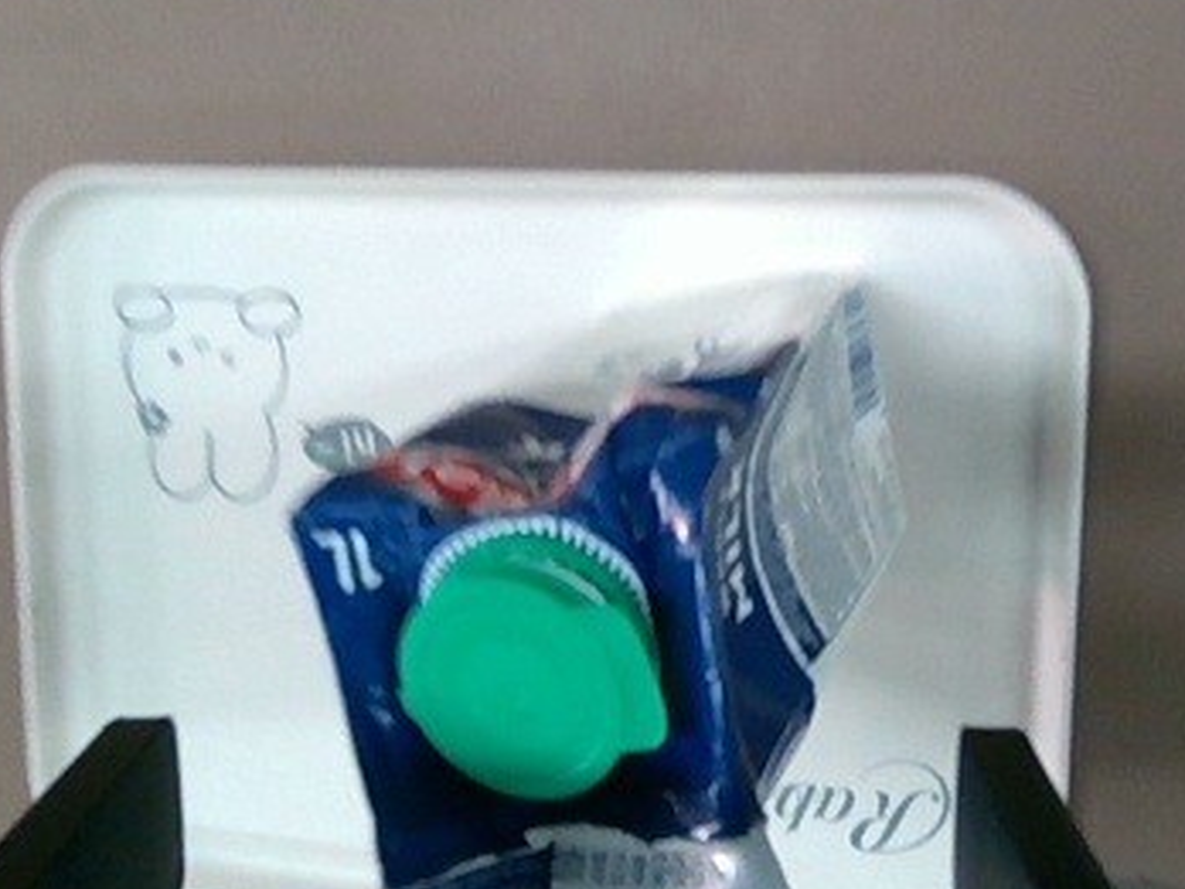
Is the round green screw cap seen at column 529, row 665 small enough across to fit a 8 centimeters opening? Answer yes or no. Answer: yes
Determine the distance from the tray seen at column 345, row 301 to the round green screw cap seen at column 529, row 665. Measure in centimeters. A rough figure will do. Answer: I get 22 centimeters.
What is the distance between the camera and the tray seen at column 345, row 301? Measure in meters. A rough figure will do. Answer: Roughly 0.38 meters.
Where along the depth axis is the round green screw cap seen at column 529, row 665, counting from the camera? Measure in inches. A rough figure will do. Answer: Depth: 7 inches.
